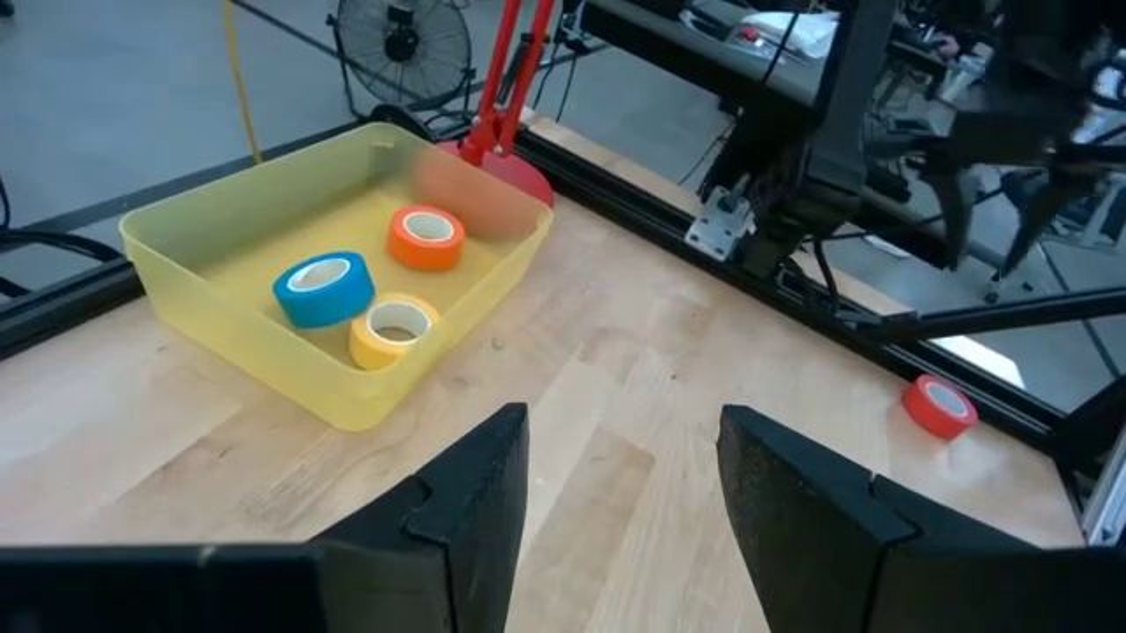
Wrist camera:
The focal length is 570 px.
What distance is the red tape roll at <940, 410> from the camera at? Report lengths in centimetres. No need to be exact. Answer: 54
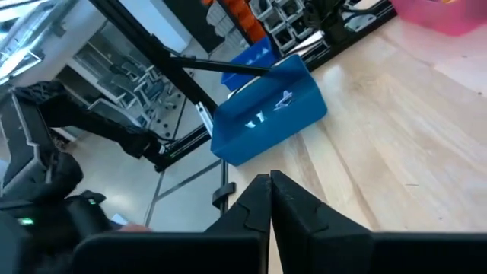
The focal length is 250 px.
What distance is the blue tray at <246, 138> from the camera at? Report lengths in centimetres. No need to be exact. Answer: 50
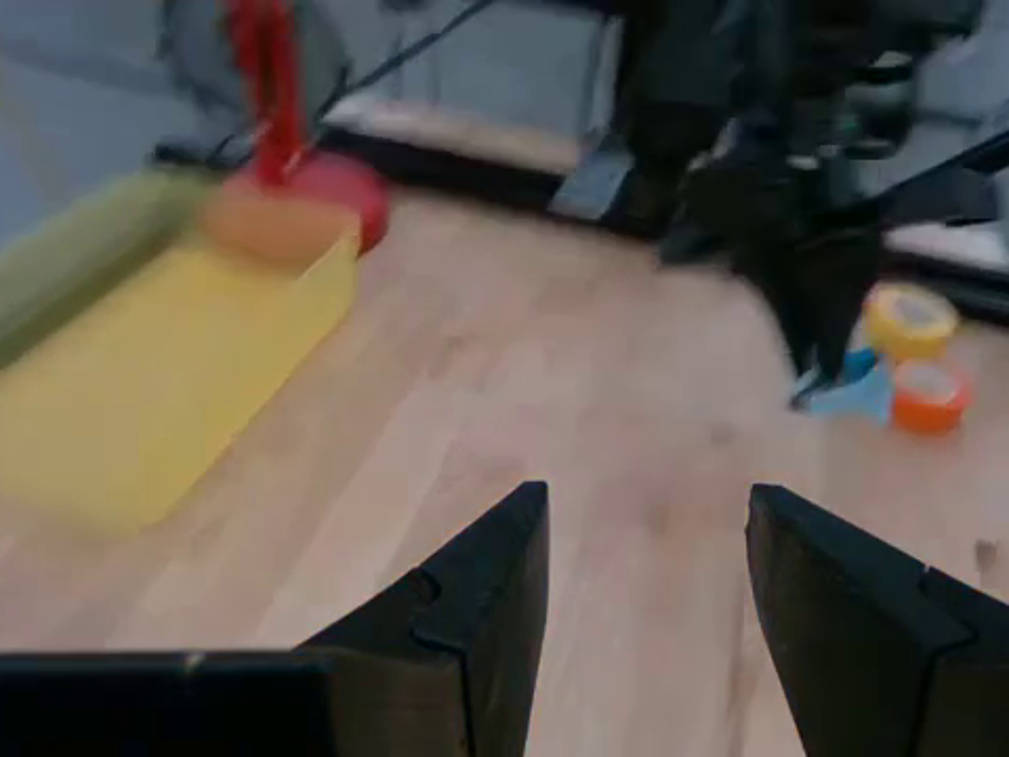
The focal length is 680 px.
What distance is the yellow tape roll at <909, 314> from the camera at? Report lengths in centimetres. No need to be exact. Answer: 51
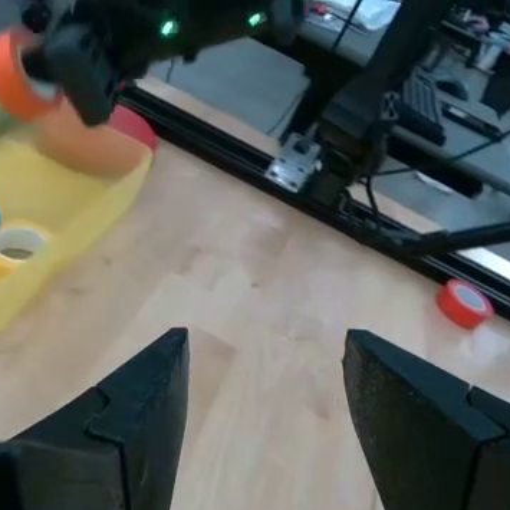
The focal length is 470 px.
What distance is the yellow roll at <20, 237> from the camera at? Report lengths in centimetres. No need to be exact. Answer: 39
